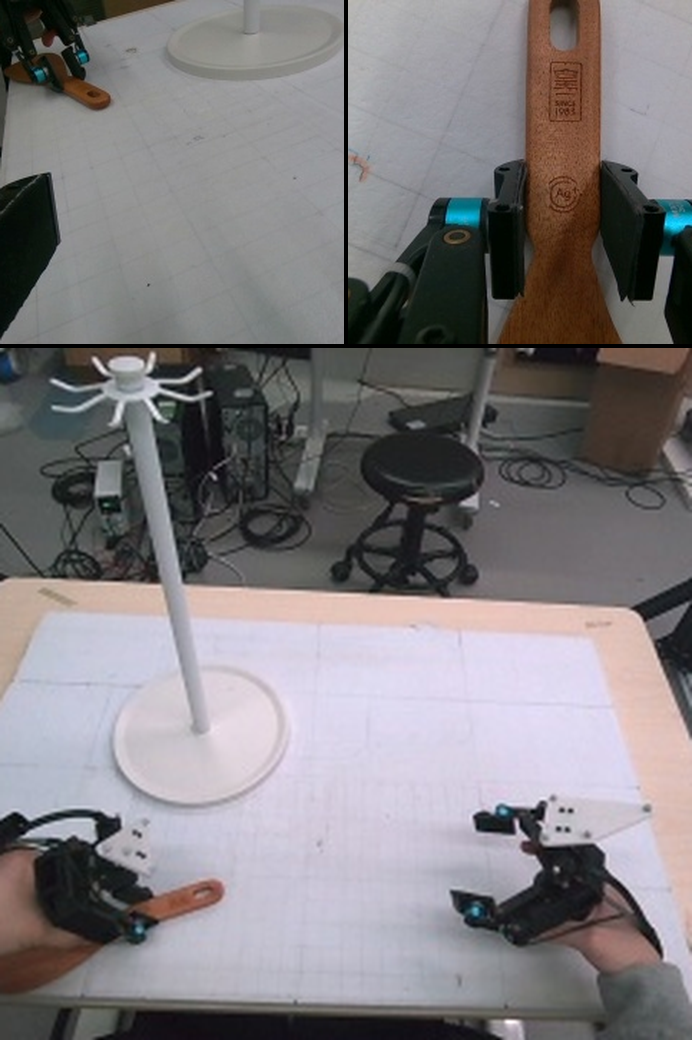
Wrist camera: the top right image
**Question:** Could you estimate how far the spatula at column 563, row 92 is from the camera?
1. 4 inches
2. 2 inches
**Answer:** 1.

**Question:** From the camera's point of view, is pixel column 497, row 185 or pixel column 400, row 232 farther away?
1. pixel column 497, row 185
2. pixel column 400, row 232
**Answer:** 2.

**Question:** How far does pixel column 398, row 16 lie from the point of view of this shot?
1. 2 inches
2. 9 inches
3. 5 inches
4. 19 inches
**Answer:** 3.

